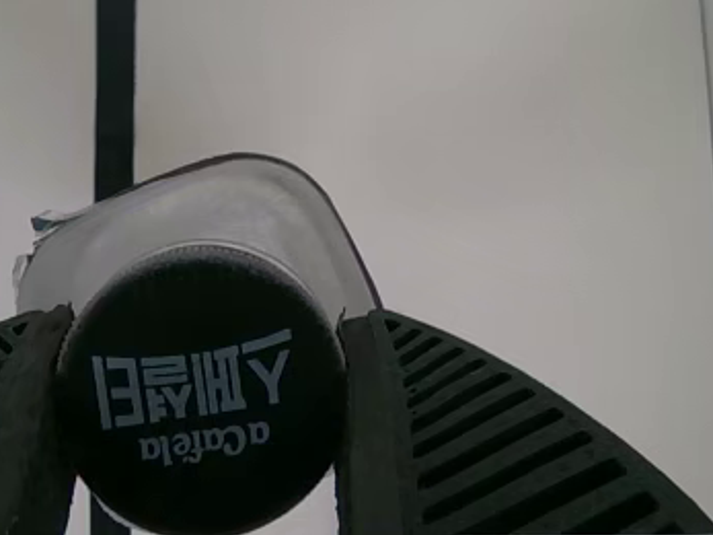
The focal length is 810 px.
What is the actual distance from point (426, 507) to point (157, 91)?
341 millimetres

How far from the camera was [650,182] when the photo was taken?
43.7 centimetres

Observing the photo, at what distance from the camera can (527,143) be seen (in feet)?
1.39

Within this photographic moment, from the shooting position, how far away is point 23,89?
371 mm

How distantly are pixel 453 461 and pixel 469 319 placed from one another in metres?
0.32

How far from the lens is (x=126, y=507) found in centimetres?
10.4

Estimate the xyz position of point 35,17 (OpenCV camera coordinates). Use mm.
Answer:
(-155, -121, 377)

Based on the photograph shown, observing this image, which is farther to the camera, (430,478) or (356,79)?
(356,79)

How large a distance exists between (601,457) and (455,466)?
1.5 centimetres

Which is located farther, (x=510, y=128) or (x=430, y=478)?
(x=510, y=128)

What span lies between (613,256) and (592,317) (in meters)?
0.03

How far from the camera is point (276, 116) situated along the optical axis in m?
0.40

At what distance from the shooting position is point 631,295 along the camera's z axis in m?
0.43

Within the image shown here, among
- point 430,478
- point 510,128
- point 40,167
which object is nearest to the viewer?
point 430,478

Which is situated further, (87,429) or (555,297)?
(555,297)

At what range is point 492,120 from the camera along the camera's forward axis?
42.2 centimetres

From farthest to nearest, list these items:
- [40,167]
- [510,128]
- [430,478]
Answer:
[510,128] → [40,167] → [430,478]

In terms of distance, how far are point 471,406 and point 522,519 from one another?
0.059 feet

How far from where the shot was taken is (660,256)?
1.419 feet

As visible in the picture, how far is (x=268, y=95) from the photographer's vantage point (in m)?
0.40

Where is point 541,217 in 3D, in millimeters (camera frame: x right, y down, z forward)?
(92, -25, 421)

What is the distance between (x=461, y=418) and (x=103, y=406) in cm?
4.5

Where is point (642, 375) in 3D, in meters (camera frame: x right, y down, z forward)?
(0.142, 0.054, 0.421)
